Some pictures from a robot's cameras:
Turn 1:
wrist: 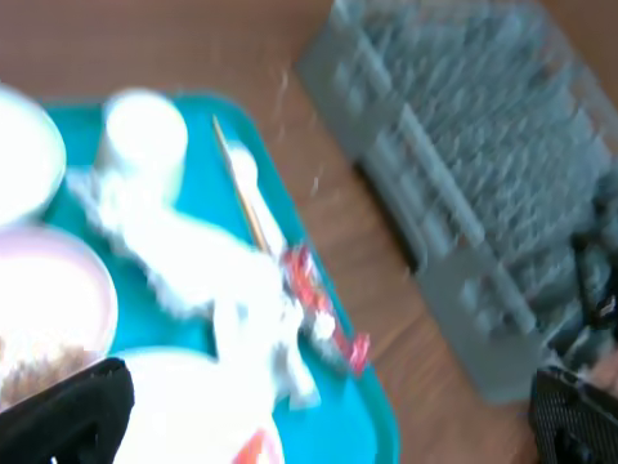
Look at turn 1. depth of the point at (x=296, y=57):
0.548 meters.
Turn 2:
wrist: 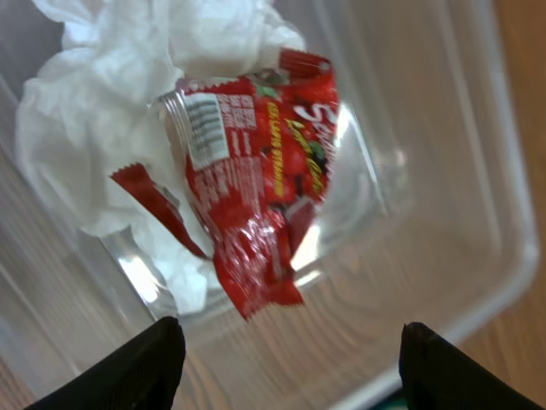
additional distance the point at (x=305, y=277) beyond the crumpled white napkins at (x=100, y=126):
0.077 meters.
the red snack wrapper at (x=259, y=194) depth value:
0.184 meters.
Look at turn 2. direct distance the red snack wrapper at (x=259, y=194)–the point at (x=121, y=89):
0.076 meters.
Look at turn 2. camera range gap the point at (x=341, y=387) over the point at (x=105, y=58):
0.118 meters.
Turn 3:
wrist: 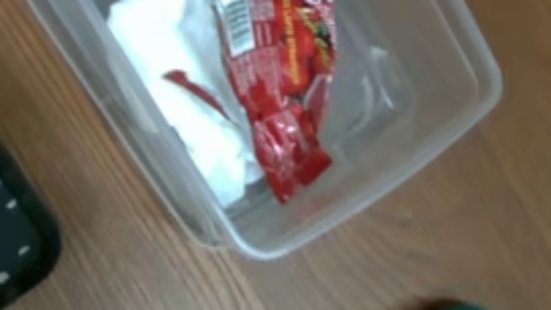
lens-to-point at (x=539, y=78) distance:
0.518 meters.
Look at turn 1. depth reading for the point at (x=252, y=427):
0.325 meters.
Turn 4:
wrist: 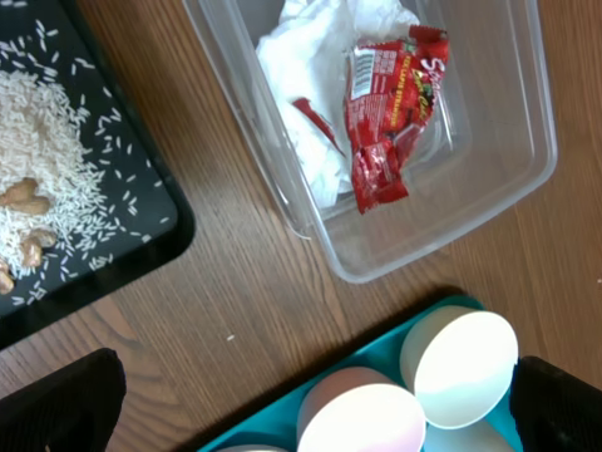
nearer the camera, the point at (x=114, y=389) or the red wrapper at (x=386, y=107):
The point at (x=114, y=389).
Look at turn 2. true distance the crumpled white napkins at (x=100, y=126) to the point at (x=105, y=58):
0.031 meters.
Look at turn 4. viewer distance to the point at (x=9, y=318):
0.287 meters.
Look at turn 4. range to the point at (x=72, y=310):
0.288 meters.
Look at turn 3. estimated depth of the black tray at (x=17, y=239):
0.372 meters.
